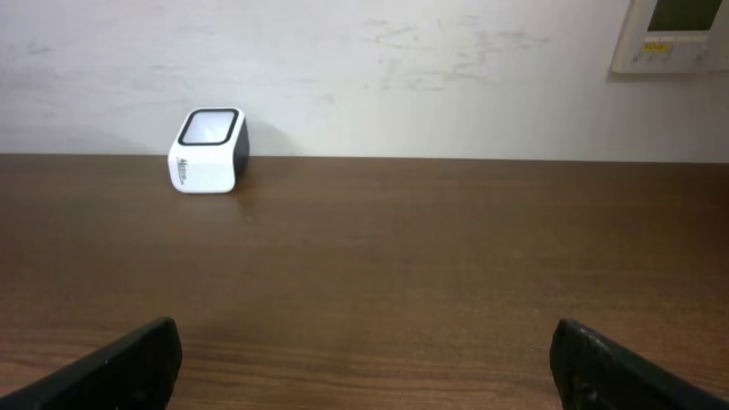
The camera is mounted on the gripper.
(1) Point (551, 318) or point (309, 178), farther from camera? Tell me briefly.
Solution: Of point (551, 318) and point (309, 178), the camera is farther from point (309, 178).
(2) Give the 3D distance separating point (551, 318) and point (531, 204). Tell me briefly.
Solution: Straight-line distance, point (551, 318) to point (531, 204): 20.8 centimeters.
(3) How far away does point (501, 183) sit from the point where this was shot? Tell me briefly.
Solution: The camera is separated from point (501, 183) by 54.3 centimeters.
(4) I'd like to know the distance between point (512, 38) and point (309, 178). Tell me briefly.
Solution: Straight-line distance, point (512, 38) to point (309, 178): 36.2 centimeters.
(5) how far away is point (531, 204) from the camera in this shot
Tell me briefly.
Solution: From the viewpoint of this photo, point (531, 204) is 49.3 centimeters away.
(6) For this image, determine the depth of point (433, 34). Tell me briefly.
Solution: Point (433, 34) sits 53.8 centimeters from the camera.
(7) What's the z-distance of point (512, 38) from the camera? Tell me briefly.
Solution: The camera sees point (512, 38) at a depth of 53.5 centimeters.
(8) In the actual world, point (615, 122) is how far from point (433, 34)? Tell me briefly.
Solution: The straight-line distance between point (615, 122) and point (433, 34) is 32.9 centimeters.
